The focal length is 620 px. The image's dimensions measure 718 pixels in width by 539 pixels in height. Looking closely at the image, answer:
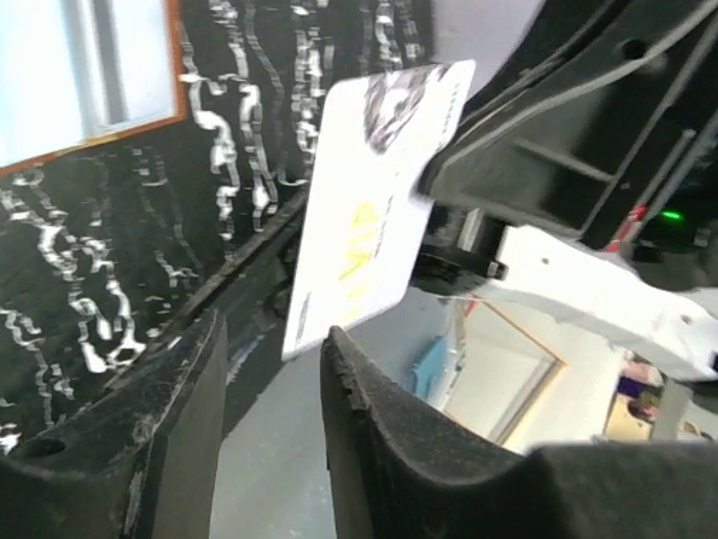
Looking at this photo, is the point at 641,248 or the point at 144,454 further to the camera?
the point at 641,248

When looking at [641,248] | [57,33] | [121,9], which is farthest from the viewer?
[641,248]

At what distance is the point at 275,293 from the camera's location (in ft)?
1.69

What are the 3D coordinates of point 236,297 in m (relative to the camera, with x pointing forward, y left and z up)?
(0.468, 0.095, -0.022)

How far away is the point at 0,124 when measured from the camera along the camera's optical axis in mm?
250

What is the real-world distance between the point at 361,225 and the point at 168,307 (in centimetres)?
26.2

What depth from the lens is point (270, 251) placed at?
1.625 feet

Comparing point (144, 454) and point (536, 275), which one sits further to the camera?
point (536, 275)

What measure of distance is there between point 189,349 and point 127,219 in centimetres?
26.0

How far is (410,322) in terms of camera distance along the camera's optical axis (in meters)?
0.83

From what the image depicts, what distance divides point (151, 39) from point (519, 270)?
0.33 m

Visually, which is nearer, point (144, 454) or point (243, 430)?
point (144, 454)

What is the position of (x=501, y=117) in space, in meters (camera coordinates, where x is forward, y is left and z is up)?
(0.187, -0.041, 0.045)

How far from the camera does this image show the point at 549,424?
298.2cm

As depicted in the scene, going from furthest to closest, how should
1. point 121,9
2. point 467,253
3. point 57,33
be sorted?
point 467,253 > point 121,9 > point 57,33

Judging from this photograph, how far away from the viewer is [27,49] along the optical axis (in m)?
0.26

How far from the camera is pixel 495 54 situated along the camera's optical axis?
72.1 cm

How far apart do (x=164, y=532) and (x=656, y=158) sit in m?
0.20

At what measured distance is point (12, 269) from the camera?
28.7cm

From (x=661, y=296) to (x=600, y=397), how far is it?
8.836 ft

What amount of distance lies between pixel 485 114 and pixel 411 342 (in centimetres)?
67.7

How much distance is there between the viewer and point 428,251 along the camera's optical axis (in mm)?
498

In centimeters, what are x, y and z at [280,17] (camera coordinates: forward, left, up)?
(43.8, 5.7, 18.3)
